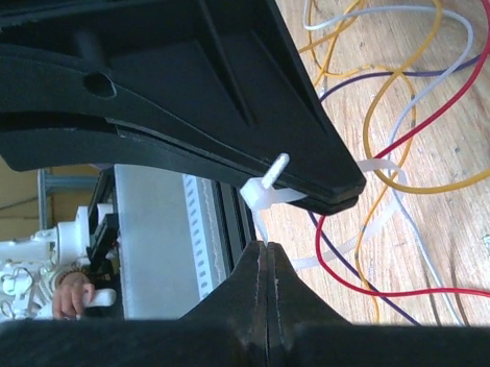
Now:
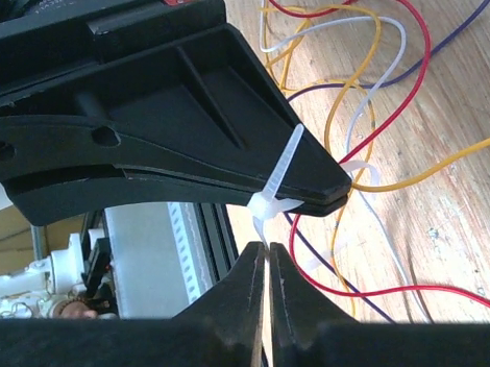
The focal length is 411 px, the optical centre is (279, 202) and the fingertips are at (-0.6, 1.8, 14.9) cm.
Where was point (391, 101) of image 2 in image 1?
[453, 92]
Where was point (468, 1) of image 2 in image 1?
out of view
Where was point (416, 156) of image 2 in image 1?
[477, 155]
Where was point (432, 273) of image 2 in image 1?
[482, 283]
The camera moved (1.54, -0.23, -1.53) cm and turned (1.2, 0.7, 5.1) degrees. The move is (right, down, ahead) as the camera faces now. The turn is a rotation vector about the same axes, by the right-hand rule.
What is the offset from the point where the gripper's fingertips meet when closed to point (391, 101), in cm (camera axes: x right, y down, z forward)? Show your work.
In image 1: (453, 92)
Lens distortion: small
Without the rotation = (453, 92) rotated by (-1.2, -0.7, -5.1) degrees = (436, 87)
Disparity in x = 436 - 391 = 45 px
Pixels from centre = 436 - 279 = 157 px
Depth = (focal length × move right - pixels from centre × move ahead) / disparity = (411 × 1.54 - 157 × (-1.53)) / 45 = (632.94 - (-240.21)) / 45 = 873.15 / 45 = 19.4 cm
Right of the camera = (x - centre x) × depth / focal length = (391 - 279) × 19.4 / 411 = 5.3 cm
Down from the camera = (y - centre y) × depth / focal length = (101 - 202) × 19.4 / 411 = -4.8 cm
Offset = (right, down, depth) - fingertips = (5.3, -4.8, 19.4) - (-0.6, 1.8, 14.9) = (5.9, -6.6, 4.5) cm
Between the fingers? no
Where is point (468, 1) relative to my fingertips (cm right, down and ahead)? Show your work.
In image 1: out of view, so can't triangulate
Depth by eye ≈ 15.6 cm
Right of the camera = (x - centre x) × depth / focal length = (468 - 279) × 15.6 / 411 = 7.2 cm
Down from the camera = (y - centre y) × depth / focal length = (1 - 202) × 15.6 / 411 = -7.6 cm
Offset = (right, down, depth) - fingertips = (7.2, -7.6, 15.6) - (-0.6, 1.8, 14.9) = (7.8, -9.4, 0.7) cm
Between the fingers? no
